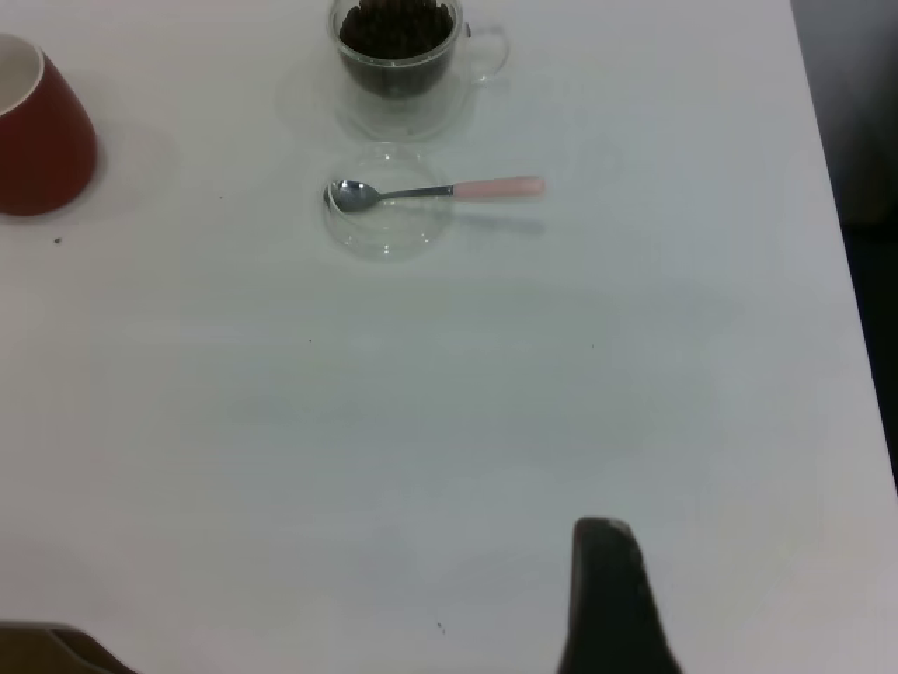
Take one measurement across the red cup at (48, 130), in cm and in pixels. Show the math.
Physical span ≈ 9.8 cm
Opposite edges: (48, 58), (48, 211)
Apparent span = 211 - 58 = 153 px
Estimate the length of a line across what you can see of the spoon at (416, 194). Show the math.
Physical span ≈ 14.3 cm
Opposite edges: (323, 196), (542, 193)
Apparent span = √((542 - 323)² + (196 - 193)²) = 219 px
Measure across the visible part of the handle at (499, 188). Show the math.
Physical span ≈ 5.9 cm
Opposite edges: (453, 192), (544, 185)
Apparent span = √((544 - 453)² + (192 - 185)²) = 91 px
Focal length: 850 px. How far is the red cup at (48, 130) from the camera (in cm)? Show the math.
Depth = focal length × physical span / apparent span = 850 × 9.8 / 153 = 54.4 cm
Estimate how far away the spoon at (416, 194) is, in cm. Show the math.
Depth = focal length × physical span / apparent span = 850 × 14.3 / 219 = 55.5 cm
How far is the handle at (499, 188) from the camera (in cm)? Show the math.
Depth = focal length × physical span / apparent span = 850 × 5.9 / 91 = 55.1 cm
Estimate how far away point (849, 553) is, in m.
0.45
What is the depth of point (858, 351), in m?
0.51
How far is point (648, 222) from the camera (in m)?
0.55
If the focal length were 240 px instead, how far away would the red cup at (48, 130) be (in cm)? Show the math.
Depth = focal length × physical span / apparent span = 240 × 9.8 / 153 = 15.4 cm
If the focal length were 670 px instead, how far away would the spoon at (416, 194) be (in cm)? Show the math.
Depth = focal length × physical span / apparent span = 670 × 14.3 / 219 = 43.7 cm
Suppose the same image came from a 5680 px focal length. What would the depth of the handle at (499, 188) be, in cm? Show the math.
Depth = focal length × physical span / apparent span = 5680 × 5.9 / 91 = 368.3 cm
